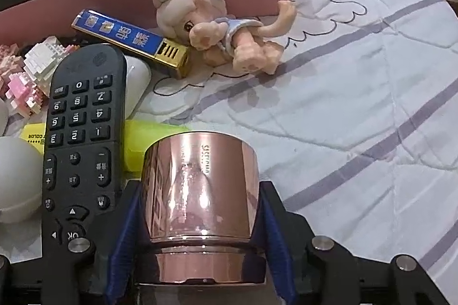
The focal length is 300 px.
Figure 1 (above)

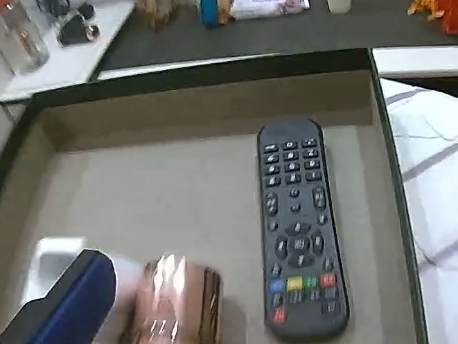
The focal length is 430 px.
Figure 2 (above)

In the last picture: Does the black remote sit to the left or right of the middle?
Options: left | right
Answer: right
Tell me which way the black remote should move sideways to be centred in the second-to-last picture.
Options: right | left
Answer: right
